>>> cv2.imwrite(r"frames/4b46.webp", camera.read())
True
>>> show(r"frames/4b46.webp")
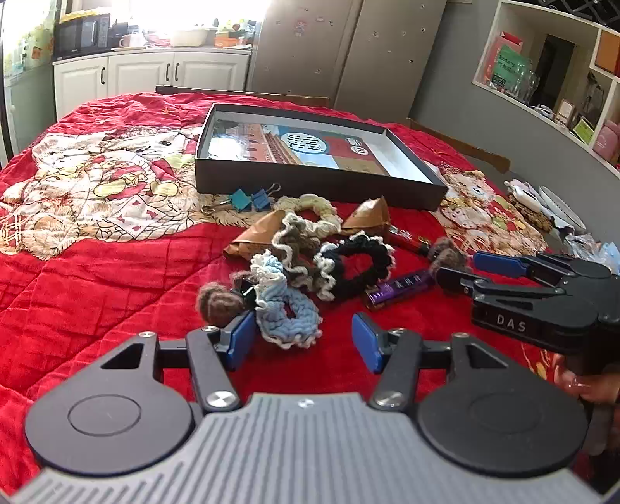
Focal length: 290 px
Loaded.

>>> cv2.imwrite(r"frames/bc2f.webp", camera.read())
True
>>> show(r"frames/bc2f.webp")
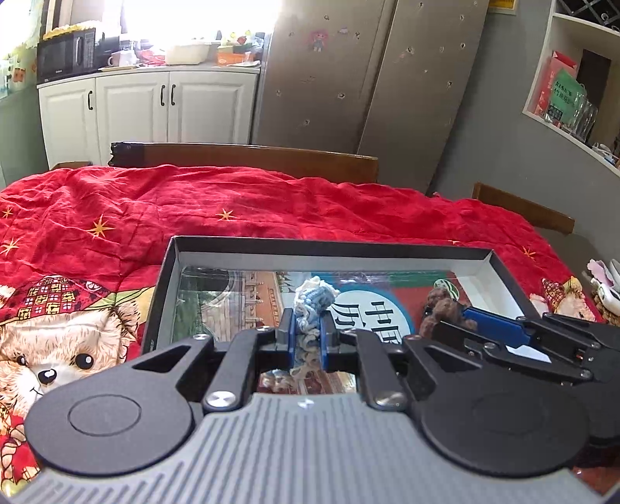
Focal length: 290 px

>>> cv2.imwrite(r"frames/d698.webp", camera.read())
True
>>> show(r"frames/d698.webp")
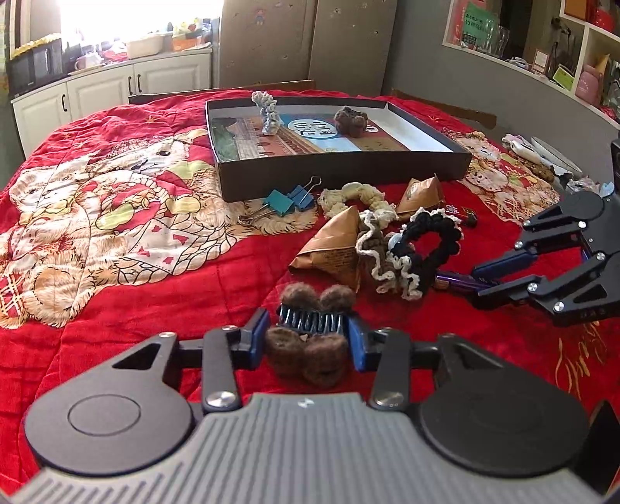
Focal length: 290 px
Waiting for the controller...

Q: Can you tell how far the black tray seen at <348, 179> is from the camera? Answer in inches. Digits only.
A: 11.1
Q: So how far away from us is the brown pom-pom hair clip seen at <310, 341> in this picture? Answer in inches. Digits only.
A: 5.3
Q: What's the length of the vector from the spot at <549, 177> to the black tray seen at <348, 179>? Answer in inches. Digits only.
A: 23.9
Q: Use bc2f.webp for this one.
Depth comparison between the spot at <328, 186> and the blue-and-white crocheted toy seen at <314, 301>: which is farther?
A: spot at <328, 186>
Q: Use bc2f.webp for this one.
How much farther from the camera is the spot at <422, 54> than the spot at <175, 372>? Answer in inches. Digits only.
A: 34.8
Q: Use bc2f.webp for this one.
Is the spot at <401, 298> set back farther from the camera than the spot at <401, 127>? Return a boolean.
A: False
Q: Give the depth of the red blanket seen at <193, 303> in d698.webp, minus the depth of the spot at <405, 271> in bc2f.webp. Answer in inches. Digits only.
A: -3.6
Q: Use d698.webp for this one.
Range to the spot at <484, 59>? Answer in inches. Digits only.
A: 34.2
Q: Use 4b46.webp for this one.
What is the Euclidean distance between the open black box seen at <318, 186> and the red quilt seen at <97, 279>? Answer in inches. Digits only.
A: 9.4
